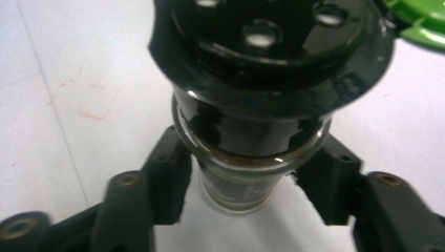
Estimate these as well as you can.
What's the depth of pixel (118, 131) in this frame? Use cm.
14.1 cm

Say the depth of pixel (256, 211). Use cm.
11.8 cm

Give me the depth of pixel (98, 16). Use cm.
19.3 cm

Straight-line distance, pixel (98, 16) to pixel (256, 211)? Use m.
0.199 m

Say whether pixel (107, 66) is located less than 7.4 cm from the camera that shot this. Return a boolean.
false

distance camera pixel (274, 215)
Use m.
0.117 m

